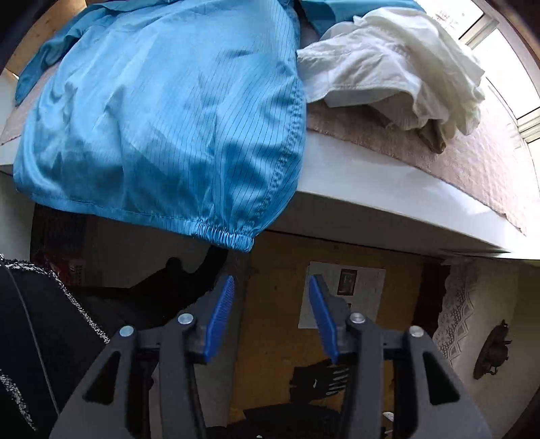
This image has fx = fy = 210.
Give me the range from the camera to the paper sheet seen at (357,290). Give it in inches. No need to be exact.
25 inches.
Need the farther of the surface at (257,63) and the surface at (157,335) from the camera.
The surface at (257,63).
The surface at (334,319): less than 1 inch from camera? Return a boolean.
False
